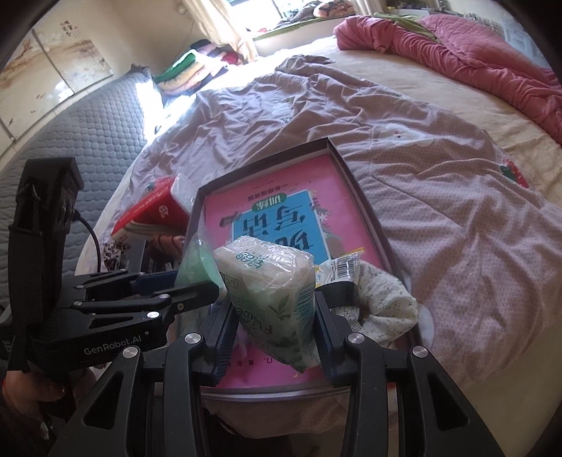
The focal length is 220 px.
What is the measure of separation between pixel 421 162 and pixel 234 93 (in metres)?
0.731

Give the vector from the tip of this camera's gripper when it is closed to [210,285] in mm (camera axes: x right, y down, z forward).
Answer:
(-51, -3, 28)

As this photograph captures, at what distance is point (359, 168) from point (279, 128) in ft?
0.650

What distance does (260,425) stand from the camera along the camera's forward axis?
163 mm

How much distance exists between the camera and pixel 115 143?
842 millimetres

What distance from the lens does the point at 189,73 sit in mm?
1305

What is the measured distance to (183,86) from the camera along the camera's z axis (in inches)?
54.15

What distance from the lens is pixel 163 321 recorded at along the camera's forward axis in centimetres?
10.1

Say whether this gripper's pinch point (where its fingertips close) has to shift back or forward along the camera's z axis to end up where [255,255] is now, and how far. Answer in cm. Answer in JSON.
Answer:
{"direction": "back", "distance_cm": 3.5}

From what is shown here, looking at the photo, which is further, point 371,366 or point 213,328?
point 213,328

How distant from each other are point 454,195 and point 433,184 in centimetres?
3.6

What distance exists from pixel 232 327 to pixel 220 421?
7.98 inches

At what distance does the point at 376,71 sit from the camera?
0.472 meters

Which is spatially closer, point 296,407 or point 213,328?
point 213,328

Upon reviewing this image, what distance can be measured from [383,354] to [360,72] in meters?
0.751

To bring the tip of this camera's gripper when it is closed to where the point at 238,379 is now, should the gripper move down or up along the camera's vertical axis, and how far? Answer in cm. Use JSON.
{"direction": "down", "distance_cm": 9.9}

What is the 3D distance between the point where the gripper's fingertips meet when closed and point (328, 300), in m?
0.041

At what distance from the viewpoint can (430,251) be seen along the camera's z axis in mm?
171

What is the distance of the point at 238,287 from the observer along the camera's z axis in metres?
0.092

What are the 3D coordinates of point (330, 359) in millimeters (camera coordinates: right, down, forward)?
(20, 44, 70)

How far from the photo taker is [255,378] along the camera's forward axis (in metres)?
0.175

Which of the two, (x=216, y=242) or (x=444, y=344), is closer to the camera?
(x=444, y=344)

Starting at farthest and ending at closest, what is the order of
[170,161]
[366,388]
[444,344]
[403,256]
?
[170,161], [403,256], [444,344], [366,388]

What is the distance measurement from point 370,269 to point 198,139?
580 millimetres

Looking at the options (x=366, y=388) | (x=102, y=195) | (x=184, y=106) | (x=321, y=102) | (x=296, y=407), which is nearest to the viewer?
(x=366, y=388)

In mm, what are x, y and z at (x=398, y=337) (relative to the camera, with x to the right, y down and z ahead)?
(91, 72, 132)

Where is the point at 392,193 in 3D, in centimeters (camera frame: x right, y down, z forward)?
(13.9, -5.7, 23.1)
